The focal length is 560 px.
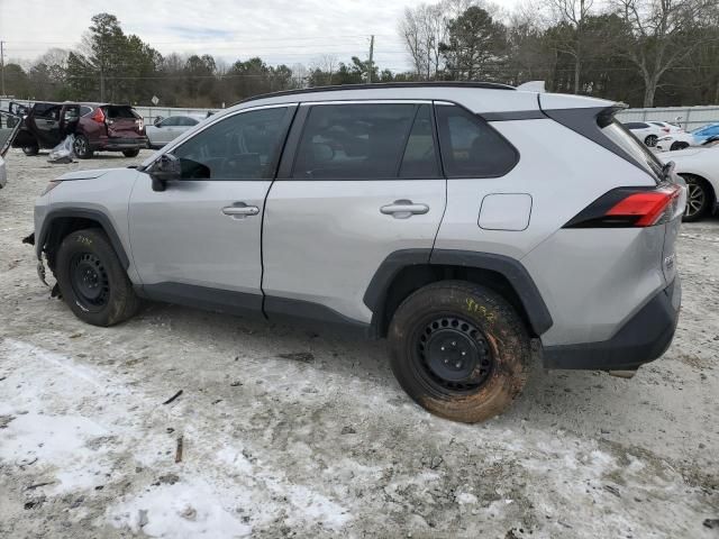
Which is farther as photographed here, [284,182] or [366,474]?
[284,182]

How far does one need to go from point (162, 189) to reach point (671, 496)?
10.7ft

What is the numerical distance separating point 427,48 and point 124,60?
1408 inches

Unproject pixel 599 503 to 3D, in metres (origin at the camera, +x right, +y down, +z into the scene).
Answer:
(1.02, 1.00, 2.39)

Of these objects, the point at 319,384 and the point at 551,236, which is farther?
the point at 319,384

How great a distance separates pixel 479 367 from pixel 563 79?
60.9 meters

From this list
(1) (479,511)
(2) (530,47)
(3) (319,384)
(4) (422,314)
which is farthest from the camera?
(2) (530,47)

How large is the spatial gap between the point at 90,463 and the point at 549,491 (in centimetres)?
209

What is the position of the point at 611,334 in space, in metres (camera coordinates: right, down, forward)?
(1.16, 0.30, 2.57)

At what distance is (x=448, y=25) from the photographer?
63188 mm

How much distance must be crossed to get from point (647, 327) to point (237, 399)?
216 cm

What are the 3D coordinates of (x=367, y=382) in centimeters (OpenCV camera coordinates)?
(5, 69, 345)

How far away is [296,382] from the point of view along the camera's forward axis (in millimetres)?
3414

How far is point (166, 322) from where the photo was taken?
14.3 feet

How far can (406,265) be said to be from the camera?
288 centimetres

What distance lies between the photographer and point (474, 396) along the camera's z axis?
9.52 ft

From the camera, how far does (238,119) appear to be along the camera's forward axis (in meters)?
3.56

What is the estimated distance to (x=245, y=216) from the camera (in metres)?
3.31

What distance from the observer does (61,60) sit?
2906 inches

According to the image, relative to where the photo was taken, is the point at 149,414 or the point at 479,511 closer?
the point at 479,511

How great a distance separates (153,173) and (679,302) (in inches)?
124

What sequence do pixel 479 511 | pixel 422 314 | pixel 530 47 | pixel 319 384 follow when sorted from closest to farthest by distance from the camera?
pixel 479 511 → pixel 422 314 → pixel 319 384 → pixel 530 47

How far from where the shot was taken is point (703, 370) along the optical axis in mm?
3701
